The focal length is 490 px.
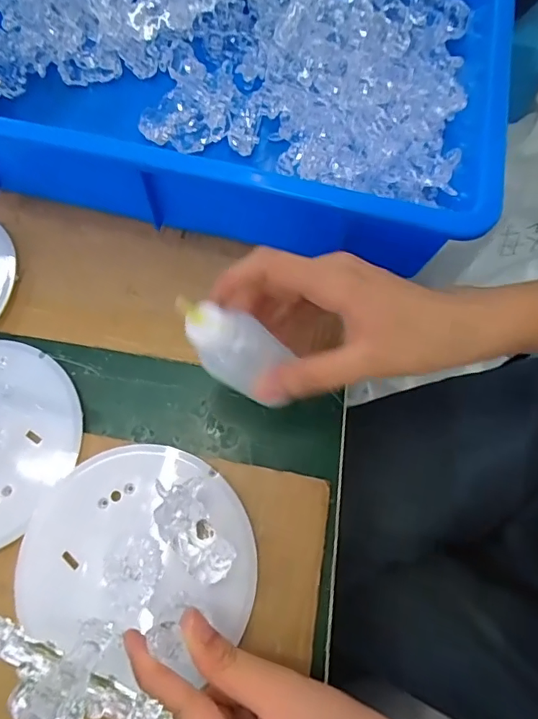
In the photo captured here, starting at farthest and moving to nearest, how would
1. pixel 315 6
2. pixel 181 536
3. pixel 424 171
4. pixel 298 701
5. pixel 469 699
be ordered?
pixel 469 699, pixel 315 6, pixel 424 171, pixel 181 536, pixel 298 701

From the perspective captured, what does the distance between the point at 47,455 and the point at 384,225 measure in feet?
0.799

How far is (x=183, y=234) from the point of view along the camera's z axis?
355 millimetres

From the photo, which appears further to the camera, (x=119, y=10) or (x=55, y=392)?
(x=119, y=10)

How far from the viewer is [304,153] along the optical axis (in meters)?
0.347

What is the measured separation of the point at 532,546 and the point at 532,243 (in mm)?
711

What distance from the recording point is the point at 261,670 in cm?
23.8

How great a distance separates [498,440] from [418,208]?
22.0 centimetres

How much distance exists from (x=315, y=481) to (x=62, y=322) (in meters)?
0.200

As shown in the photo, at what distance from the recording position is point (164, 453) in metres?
0.301

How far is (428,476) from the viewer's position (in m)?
0.410

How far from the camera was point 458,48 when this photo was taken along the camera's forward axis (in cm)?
36.6

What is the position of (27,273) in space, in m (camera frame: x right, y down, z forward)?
(-0.176, -0.063, 0.340)

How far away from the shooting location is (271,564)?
0.972 ft

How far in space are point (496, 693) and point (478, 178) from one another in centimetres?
37.6

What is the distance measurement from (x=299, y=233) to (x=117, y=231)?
0.137 m

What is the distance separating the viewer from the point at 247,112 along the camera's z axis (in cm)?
37.1

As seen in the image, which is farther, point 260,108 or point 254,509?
point 260,108

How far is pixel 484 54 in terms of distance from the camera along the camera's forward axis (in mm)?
368

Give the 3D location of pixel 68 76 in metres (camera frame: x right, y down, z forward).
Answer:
(-0.171, -0.241, 0.382)

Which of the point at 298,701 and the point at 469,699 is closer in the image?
the point at 298,701

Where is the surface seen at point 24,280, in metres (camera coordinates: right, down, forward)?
(-0.177, -0.058, 0.338)

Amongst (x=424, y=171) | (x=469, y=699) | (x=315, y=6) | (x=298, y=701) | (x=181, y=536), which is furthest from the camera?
(x=469, y=699)
